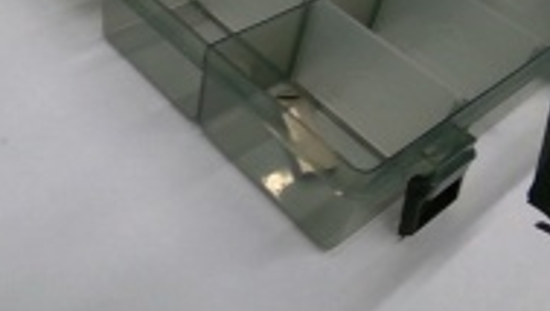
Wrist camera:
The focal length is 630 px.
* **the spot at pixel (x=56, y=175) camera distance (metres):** 0.202
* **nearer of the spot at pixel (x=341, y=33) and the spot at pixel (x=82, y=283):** spot at pixel (x=82, y=283)
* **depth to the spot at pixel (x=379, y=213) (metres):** 0.217
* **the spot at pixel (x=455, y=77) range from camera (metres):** 0.255
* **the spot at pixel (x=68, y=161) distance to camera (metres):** 0.207
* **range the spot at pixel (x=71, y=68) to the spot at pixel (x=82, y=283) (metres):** 0.092
